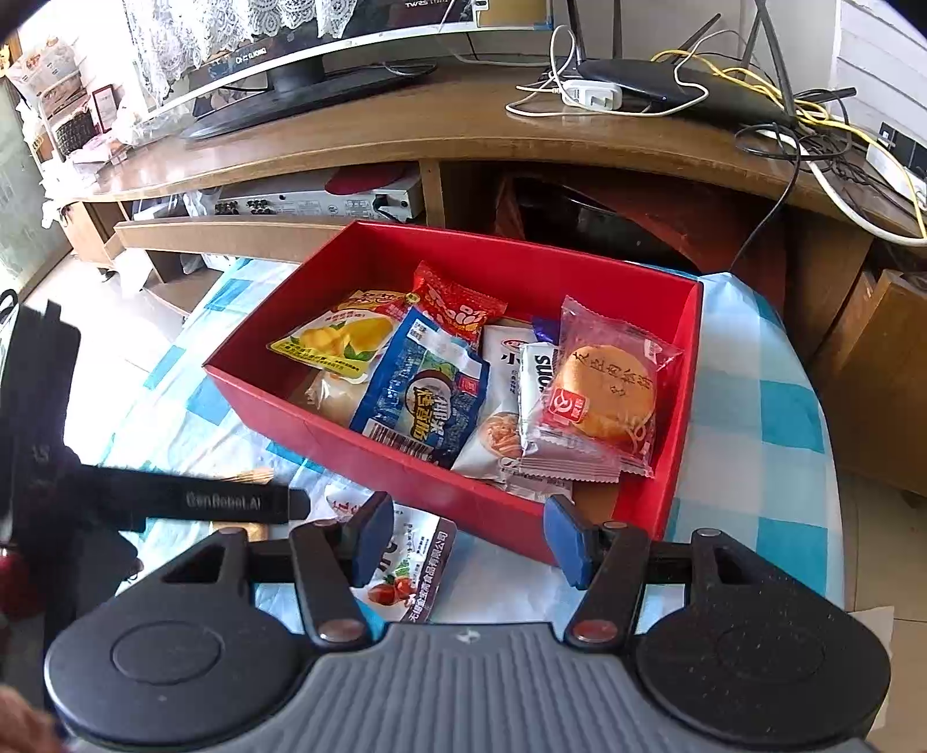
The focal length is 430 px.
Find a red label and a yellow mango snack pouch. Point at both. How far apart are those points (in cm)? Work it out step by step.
Red label: at (568, 406), depth ≈ 20.6 cm
Yellow mango snack pouch: at (342, 341), depth ≈ 26.5 cm
Gap across the image ≈ 13.5 cm
Depth gap = 26.5 - 20.6 = 5.9 cm
Distance = √(gap across the image² + depth gap²) = √(13.5² + 5.9²) = 14.7 cm
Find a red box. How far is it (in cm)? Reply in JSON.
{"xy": [371, 255], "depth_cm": 35.0}
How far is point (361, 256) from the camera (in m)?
0.347
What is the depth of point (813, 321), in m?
0.347
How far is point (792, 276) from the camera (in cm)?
37.9
